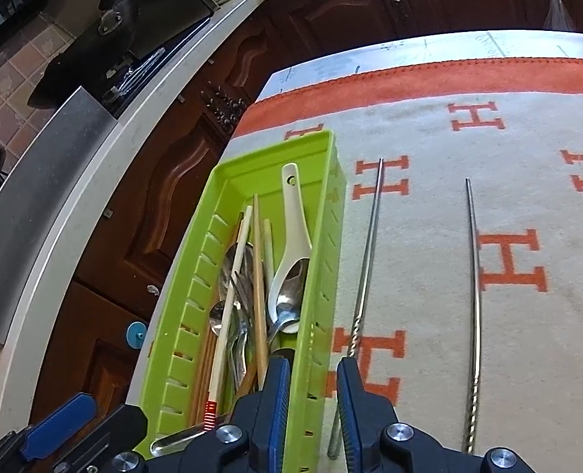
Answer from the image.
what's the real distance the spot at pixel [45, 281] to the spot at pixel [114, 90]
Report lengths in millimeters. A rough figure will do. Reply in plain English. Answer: Somewhere around 383 millimeters.
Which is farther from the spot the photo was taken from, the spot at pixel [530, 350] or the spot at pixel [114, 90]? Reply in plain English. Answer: The spot at pixel [114, 90], it's more distant.
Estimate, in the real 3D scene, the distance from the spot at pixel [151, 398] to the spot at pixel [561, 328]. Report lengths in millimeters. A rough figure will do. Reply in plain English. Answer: ~258 millimeters
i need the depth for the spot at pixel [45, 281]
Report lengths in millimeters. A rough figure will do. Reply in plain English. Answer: Roughly 288 millimeters.
